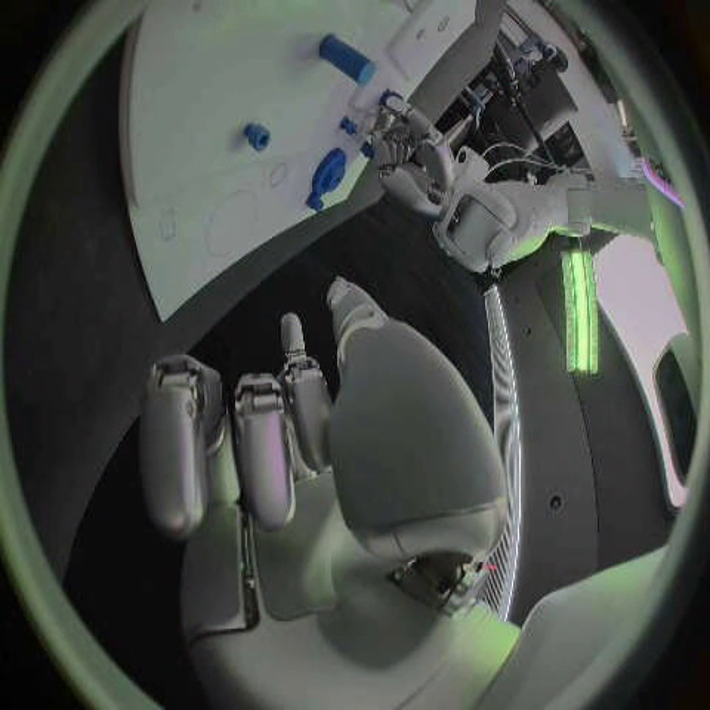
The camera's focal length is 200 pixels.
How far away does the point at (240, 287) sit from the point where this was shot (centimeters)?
28.0 cm.
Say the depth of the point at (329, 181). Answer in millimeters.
234 mm.
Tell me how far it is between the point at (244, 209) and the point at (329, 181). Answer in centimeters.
13.1 cm.
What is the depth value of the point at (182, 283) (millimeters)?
146 mm.
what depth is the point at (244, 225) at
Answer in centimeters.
17.8 cm.
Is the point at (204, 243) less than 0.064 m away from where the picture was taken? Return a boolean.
False
